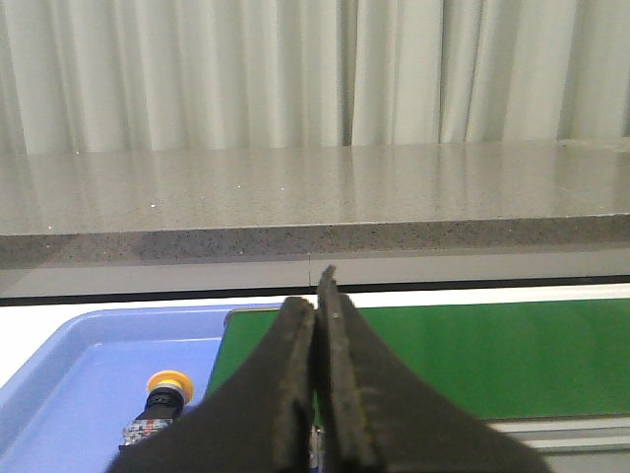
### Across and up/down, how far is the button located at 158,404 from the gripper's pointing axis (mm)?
Go 115mm left and 191mm down.

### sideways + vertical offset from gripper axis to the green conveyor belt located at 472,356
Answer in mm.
It's 121mm right and 154mm down.

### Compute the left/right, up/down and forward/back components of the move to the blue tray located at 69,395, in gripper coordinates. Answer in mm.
Move 212mm left, 226mm down and 254mm forward.

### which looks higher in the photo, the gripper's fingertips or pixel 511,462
The gripper's fingertips are higher in the photo.

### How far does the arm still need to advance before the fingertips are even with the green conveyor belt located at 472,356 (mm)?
207mm more.

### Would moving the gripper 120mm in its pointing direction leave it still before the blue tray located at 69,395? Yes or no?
yes

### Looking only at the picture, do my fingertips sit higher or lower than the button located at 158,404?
In the picture, the fingertips appear higher than the button located at 158,404.

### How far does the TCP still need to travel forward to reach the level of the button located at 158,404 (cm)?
Looks like 20.1cm.

